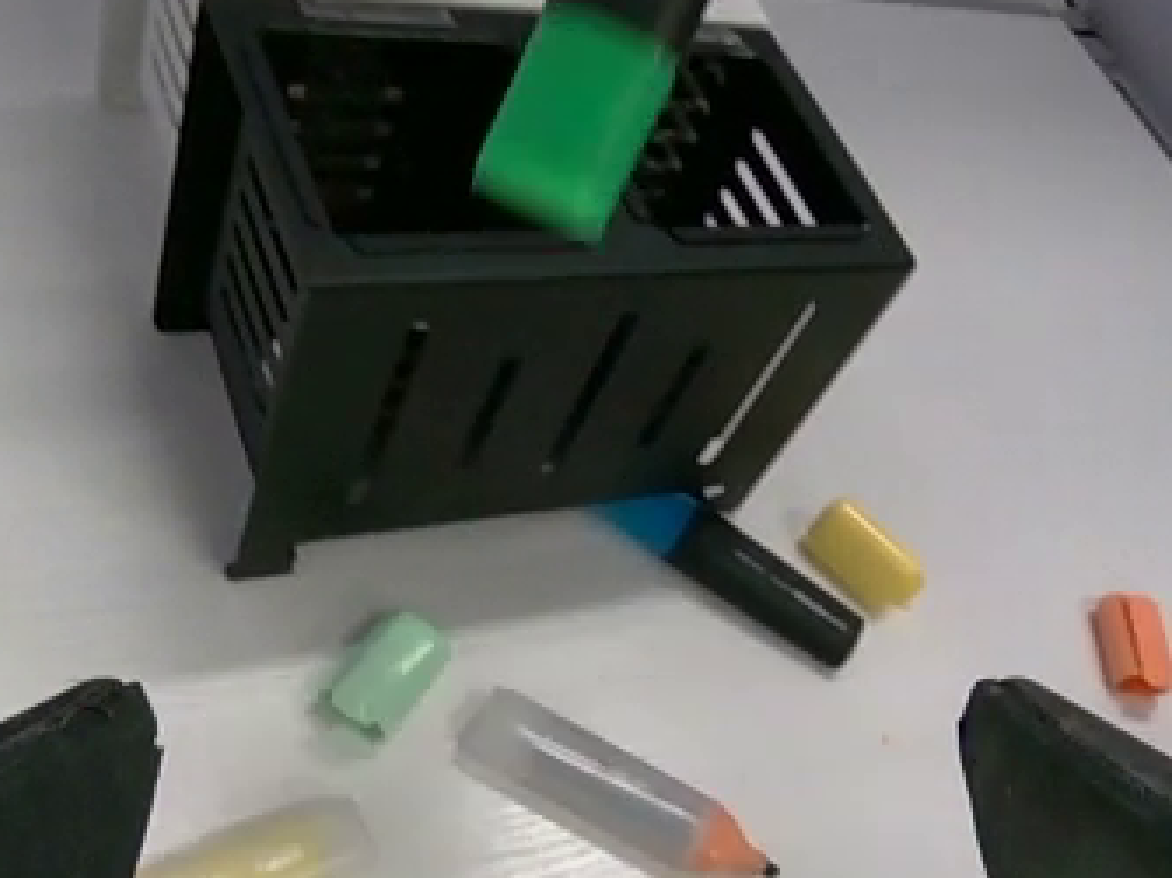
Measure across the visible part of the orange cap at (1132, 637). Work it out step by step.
Actual size ≈ 3.9 cm
Edges: (1125, 596), (1142, 693)
Size in the image = √((1142 − 1125)² + (693 − 596)²) = 98 px
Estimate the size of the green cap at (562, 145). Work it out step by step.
Actual size ≈ 3.7 cm
Edges: (531, 214), (619, 23)
Size in the image = √((619 − 531)² + (214 − 23)²) = 210 px
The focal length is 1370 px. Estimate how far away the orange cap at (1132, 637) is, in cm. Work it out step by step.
Depth = focal length × actual size ÷ size in the image = 1370 × 3.9 ÷ 98 = 54.5 cm
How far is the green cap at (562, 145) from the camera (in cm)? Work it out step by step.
Depth = focal length × actual size ÷ size in the image = 1370 × 3.7 ÷ 210 = 24.1 cm
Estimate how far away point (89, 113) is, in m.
0.493
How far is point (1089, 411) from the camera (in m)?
0.615
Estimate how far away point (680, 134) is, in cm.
45.1
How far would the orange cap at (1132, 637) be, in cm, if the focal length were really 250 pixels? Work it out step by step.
Depth = focal length × actual size ÷ size in the image = 250 × 3.9 ÷ 98 = 9.9 cm
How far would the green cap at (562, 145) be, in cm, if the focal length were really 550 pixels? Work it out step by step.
Depth = focal length × actual size ÷ size in the image = 550 × 3.7 ÷ 210 = 9.7 cm
